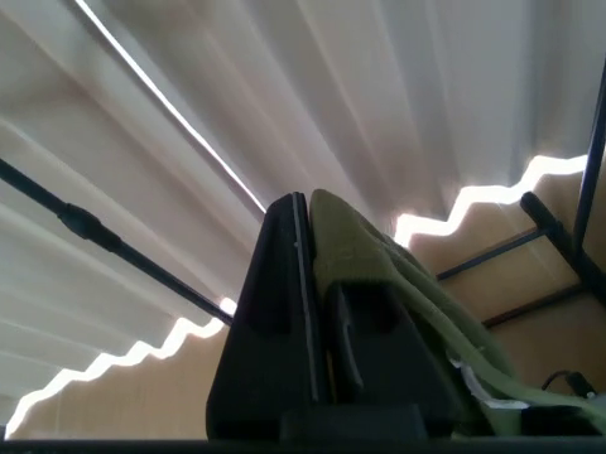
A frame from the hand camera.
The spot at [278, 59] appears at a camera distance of 712 mm.
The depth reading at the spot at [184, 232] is 1012 mm.
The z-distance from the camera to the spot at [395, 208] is 1207 mm.
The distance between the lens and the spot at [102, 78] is 666 mm.
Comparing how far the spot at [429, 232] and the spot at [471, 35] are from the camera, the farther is the spot at [429, 232].
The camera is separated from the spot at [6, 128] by 652 mm.
